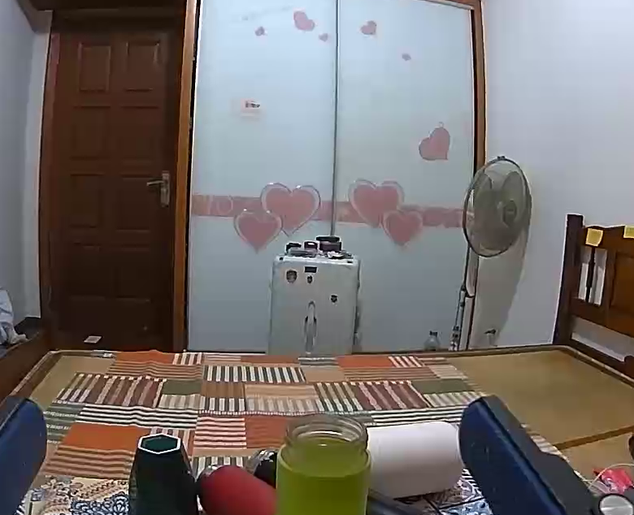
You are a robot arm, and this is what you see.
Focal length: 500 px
Can you tell me whether the surface at [589, 245] or the surface at [250, 65] is closer to the camera? The surface at [589, 245].
How much farther from the viewer is the surface at [34, 301] than the surface at [271, 54]? Approx. 0.44 metres.
Which is farther out, the surface at [309, 30] or the surface at [619, 175]? The surface at [309, 30].
